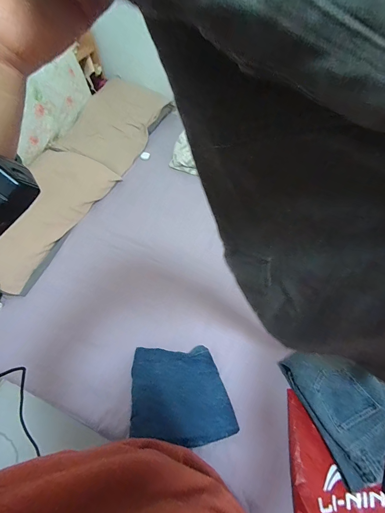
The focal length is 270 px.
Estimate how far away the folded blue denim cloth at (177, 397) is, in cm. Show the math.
Endpoints: (130, 426), (239, 426)
Actual span ≈ 31.6 cm
Apparent span = 239 - 130 = 109 px
Depth = focal length * actual span / apparent span = 270 * 31.6 / 109 = 78.3 cm
